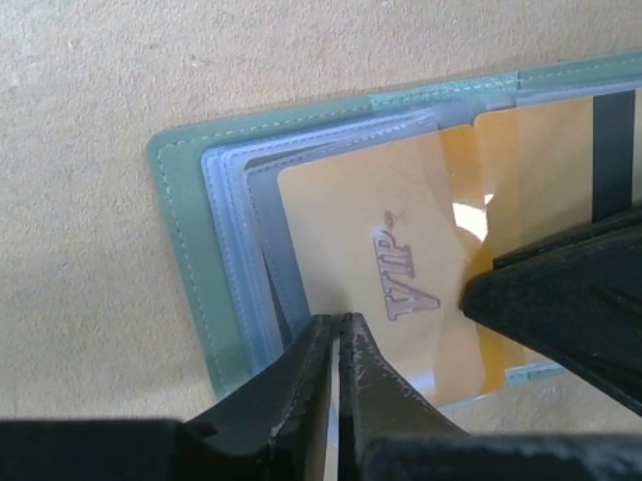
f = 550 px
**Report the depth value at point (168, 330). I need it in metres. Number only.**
0.16

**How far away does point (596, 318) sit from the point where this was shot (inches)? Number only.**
5

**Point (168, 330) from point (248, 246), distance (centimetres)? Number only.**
3

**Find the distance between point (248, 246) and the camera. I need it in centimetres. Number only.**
15

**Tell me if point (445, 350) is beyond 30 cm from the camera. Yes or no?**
No

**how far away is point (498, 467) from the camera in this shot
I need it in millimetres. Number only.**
31

